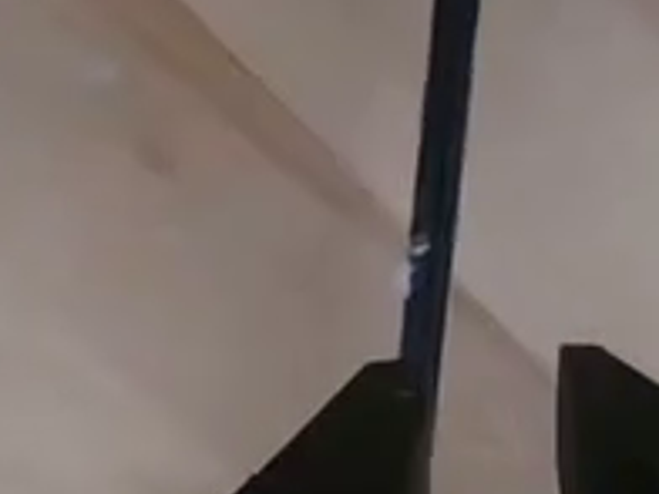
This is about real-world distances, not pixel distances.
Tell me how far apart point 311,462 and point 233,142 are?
8.0cm

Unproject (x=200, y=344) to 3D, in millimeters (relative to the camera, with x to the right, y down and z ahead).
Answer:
(-19, 14, 162)

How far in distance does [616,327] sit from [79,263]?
8.3 centimetres

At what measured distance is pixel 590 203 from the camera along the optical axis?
6.37 inches

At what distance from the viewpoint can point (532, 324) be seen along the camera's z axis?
0.17 m

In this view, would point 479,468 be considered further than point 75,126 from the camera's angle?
Yes

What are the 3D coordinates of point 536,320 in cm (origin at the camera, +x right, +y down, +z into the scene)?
(3.2, 1.1, 16.8)

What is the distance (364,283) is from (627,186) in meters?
0.04

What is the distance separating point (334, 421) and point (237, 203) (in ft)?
0.24

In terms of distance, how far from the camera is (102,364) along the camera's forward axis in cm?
16.2

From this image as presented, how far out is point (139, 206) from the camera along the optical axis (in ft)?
0.50

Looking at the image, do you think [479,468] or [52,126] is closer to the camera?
[52,126]

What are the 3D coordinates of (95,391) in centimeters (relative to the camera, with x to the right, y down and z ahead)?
(-3.4, 2.1, 16.4)

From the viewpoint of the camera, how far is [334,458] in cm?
7.9

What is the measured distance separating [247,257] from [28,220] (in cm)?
3.1

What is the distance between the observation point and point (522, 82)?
153mm

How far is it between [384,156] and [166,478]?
0.06 m

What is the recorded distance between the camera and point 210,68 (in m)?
0.15

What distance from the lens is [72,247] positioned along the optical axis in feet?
0.51

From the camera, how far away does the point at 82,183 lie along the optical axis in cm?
15.2
